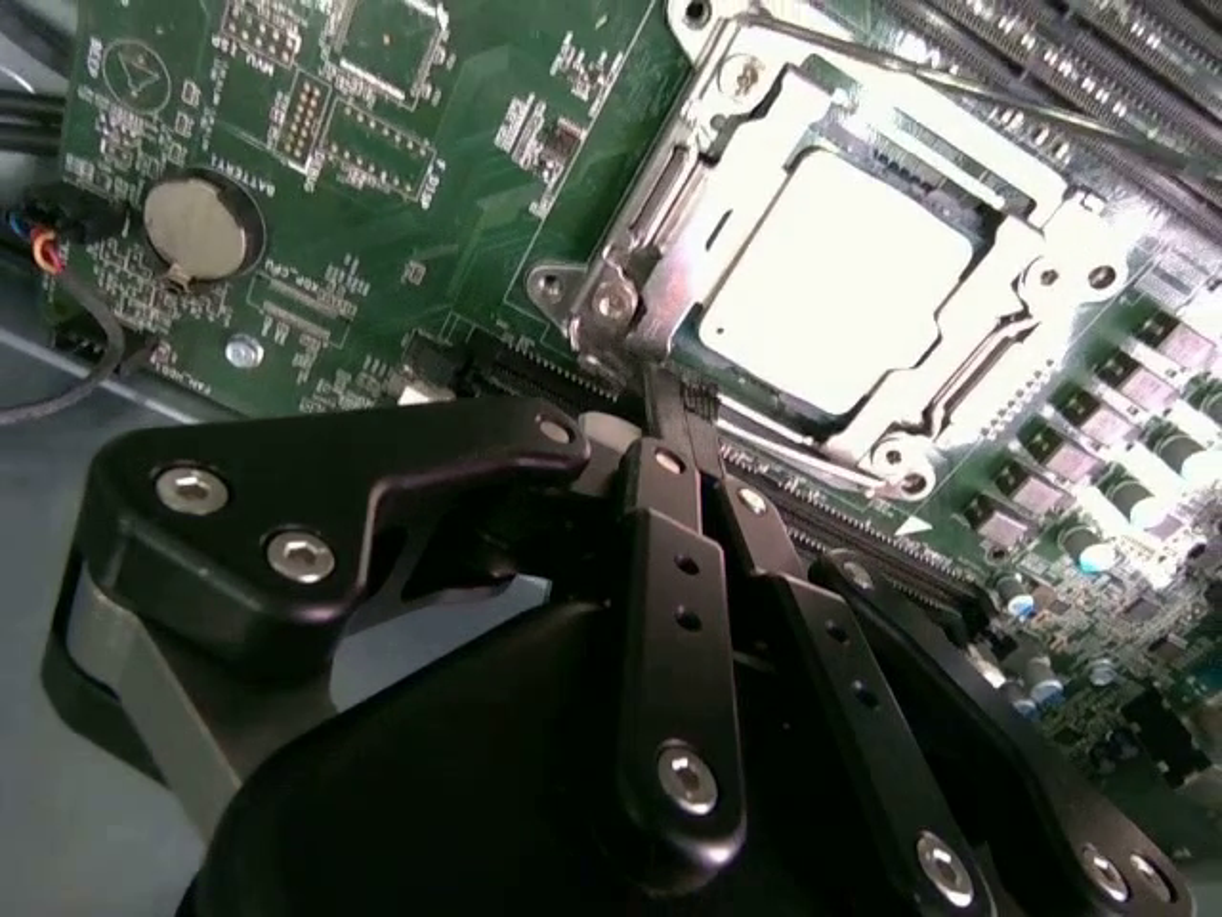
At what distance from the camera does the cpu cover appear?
14.1 cm
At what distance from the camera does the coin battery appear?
14.6 cm
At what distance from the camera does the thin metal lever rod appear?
13.0 cm
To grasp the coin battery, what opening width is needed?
2.2 cm
